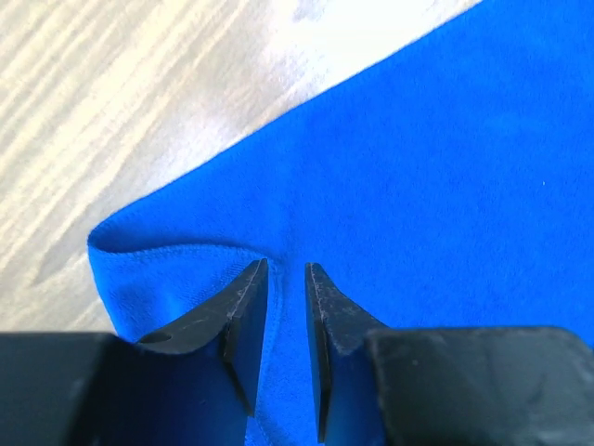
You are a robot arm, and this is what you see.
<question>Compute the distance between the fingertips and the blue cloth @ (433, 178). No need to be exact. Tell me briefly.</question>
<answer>Close to 10 centimetres.</answer>
